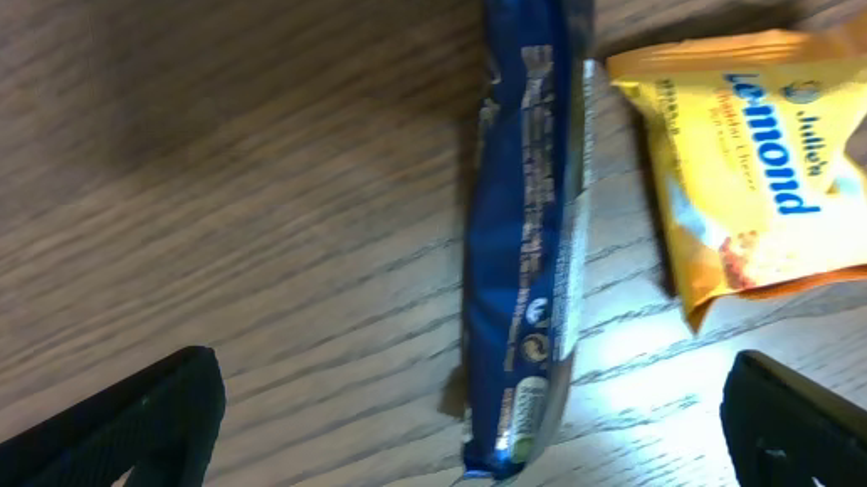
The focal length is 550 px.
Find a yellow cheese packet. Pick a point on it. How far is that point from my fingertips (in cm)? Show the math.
Where the fingertips would meet: pixel (462, 378), depth ≈ 9.5 cm
Yellow cheese packet: pixel (783, 220), depth ≈ 13.3 cm
Forward = object depth - fingertip depth = 13.3 - 9.5 = 3.8 cm
Right of the fingertips ≈ 7.8 cm
Down from the fingertips ≈ -2.5 cm
Straight-line distance = sqrt(forward^2 + right^2 + down^2) = sqrt(3.8^2 + 7.8^2 + (-2.5)^2) = 9.0 cm
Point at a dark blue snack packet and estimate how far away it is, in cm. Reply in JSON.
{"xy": [528, 204], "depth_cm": 13.2}
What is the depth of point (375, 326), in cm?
16.4
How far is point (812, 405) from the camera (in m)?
0.07
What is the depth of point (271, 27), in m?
0.15
